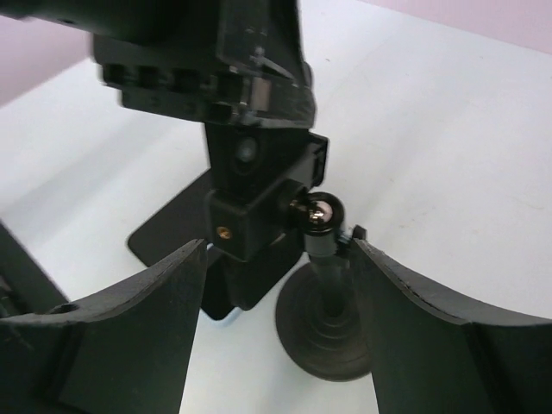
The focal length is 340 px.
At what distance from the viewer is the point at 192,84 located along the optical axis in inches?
4.25

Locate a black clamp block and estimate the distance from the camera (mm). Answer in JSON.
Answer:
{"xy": [259, 226], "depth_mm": 163}

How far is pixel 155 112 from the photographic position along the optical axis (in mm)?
123

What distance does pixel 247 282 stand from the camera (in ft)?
0.681

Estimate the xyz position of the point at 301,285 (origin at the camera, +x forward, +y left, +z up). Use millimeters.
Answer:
(341, -22, -76)

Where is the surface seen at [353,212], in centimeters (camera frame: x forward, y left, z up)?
(38.9, -8.4, -0.4)

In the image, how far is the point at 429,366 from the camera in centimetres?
7.0

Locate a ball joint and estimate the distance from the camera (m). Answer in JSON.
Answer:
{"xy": [321, 214], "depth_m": 0.167}

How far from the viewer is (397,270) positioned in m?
0.104

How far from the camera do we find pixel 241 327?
0.326 meters

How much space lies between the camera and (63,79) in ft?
1.933

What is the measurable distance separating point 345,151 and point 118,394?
40.6 cm

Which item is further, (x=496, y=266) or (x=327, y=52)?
(x=327, y=52)

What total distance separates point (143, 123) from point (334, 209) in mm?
429

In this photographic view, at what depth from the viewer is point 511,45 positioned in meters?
0.543

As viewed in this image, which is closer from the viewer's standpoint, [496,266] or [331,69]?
[496,266]

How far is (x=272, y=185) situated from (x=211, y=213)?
3.3 centimetres

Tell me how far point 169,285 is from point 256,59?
7.6 centimetres

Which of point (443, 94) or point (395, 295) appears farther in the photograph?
point (443, 94)
